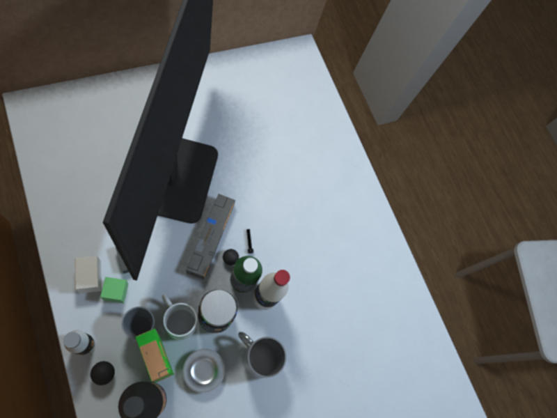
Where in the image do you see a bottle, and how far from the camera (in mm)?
[143,402], 768 mm

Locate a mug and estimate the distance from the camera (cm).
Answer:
(179, 320), 108.3 cm

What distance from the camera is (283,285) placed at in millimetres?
935

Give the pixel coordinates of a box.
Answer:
(210, 237)

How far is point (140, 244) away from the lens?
901mm

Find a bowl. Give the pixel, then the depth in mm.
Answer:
(203,370), 1055 mm

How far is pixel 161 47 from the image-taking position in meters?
1.256

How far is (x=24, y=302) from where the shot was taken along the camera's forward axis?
180.3 cm

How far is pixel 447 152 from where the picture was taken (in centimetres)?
242.3

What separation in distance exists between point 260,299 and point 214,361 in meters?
0.171

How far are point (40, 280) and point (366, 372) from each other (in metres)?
1.378

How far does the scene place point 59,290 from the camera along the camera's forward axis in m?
1.064

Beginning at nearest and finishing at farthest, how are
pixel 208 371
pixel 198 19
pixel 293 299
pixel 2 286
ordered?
pixel 198 19, pixel 208 371, pixel 293 299, pixel 2 286

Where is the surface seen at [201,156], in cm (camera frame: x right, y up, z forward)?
(-19.9, 13.6, 122.6)

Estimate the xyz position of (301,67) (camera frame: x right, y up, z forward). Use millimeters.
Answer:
(68, 415, 1390)

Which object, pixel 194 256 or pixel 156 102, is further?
pixel 194 256

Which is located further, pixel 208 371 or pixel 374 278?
pixel 374 278

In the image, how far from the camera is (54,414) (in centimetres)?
172.6

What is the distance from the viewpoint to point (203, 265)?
3.614 feet

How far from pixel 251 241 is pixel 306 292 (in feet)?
0.600

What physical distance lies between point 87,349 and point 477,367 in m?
1.706
